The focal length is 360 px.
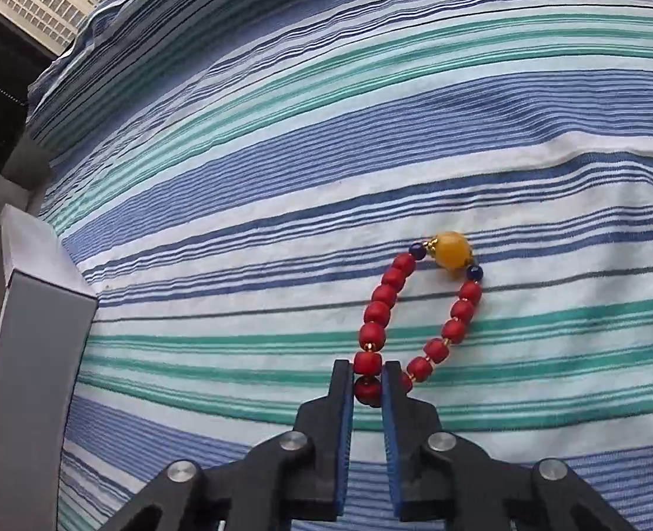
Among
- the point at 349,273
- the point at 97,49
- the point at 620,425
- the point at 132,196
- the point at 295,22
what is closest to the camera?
the point at 620,425

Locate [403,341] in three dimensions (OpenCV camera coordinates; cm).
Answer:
(3.4, 3.4, 15.7)

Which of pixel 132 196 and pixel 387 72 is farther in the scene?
pixel 132 196

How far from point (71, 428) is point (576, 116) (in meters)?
0.49

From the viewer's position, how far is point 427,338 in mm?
152

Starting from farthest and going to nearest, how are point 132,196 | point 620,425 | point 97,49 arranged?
point 97,49 > point 132,196 > point 620,425

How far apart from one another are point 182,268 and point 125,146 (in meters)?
0.25

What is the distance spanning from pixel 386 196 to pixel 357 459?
13.1cm

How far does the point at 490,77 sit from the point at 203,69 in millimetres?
308

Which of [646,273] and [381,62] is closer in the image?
[646,273]

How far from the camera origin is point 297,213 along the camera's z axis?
0.21 metres

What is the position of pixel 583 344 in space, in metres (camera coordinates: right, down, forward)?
(0.103, 0.032, 0.116)

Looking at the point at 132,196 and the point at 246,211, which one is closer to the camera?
the point at 246,211

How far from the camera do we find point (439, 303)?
0.507 feet

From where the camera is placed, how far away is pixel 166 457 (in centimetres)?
20.6

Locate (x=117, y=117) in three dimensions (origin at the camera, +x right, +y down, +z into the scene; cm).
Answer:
(-31.9, -22.0, 44.5)

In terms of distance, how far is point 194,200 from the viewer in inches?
10.42

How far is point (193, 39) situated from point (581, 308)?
1.562 feet

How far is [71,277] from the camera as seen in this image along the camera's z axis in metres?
0.31

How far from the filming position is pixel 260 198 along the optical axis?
22.8 centimetres

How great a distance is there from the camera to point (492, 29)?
0.18 metres

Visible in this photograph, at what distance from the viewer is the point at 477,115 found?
0.567 ft

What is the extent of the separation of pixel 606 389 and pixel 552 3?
25.2 centimetres
